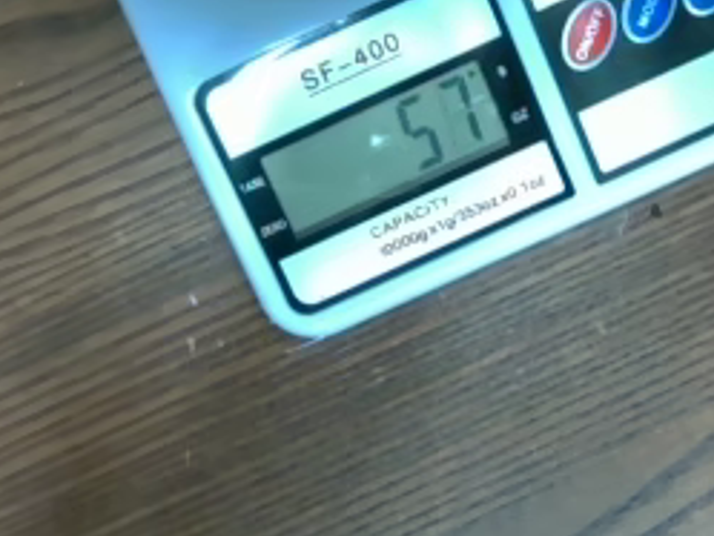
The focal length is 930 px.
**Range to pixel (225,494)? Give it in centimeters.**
22.7cm.

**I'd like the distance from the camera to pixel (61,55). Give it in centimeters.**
22.0cm.

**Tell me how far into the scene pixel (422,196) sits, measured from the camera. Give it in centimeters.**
20.6cm.

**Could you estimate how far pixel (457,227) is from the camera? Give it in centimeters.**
20.8cm.

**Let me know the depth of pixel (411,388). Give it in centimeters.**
22.6cm.

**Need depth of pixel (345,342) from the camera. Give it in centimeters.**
22.5cm.

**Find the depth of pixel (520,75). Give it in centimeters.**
20.3cm.

